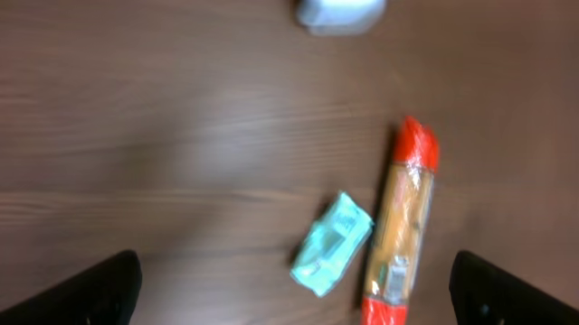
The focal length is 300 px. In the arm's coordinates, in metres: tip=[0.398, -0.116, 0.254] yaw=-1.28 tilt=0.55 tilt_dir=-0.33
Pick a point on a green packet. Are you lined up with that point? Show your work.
Green packet: pixel (336, 237)
Spot straight below the gripper: (213, 187)
Offset right in the image ≈ 0.144 m
Offset up in the image ≈ -0.063 m
Image right, in the arm's axes = (cos(yaw), sin(yaw)) = (cos(-1.28), sin(-1.28)) = (0.287, -0.958)
Image up, in the arm's axes = (-sin(yaw), cos(yaw)) = (0.958, 0.287)
Move = offset right × image right + offset up × image up = 0.144 × (0.287, -0.958) + (-0.063) × (0.958, 0.287) = (-0.019, -0.156) m
New position = tip + move = (0.398, -0.116) + (-0.019, -0.156) = (0.379, -0.272) m
Distance to move = √((-0.019)² + (-0.156)²) = 0.157 m
Lined up (within 0.02 m)? 0.157 ≥ 0.02, so no
